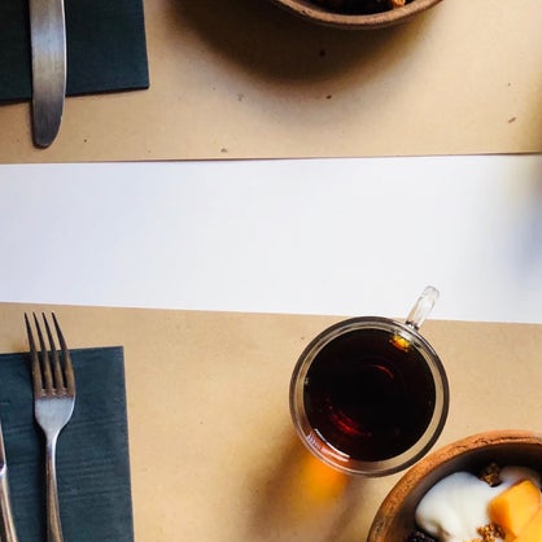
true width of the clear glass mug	8.3 cm
